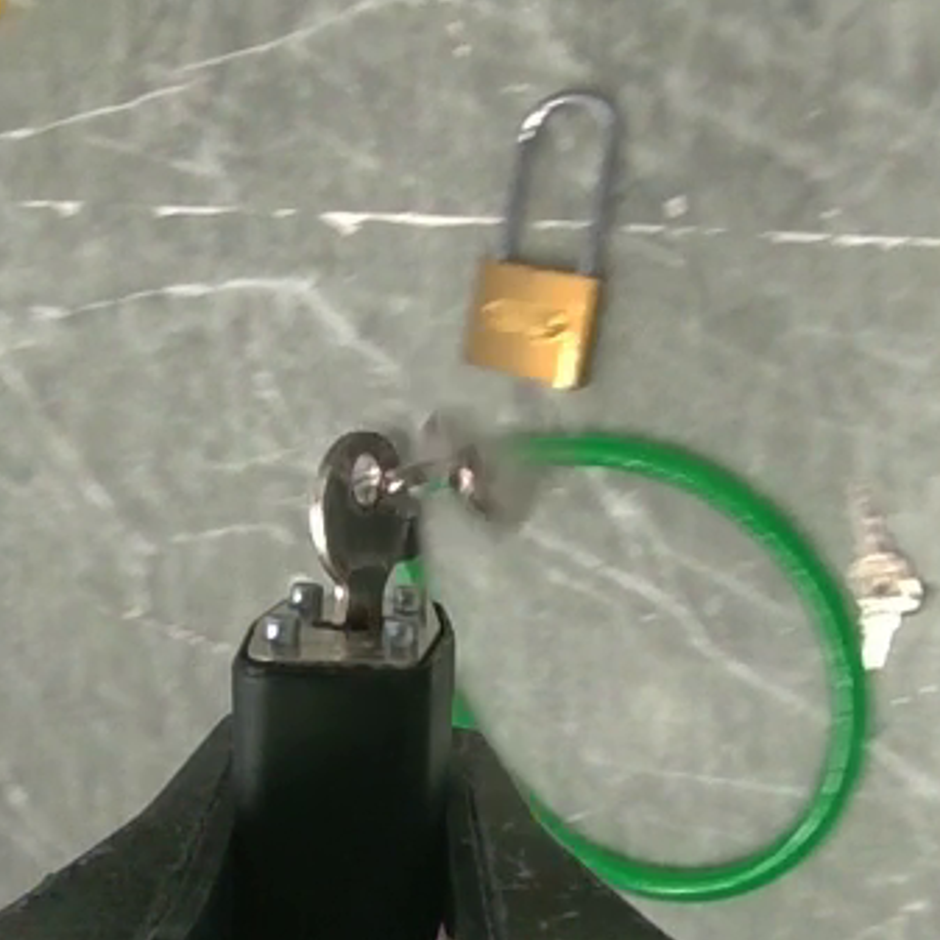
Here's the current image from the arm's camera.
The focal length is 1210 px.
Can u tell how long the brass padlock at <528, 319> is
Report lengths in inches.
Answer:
4.6 inches
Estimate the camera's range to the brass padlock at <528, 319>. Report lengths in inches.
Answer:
19.6 inches
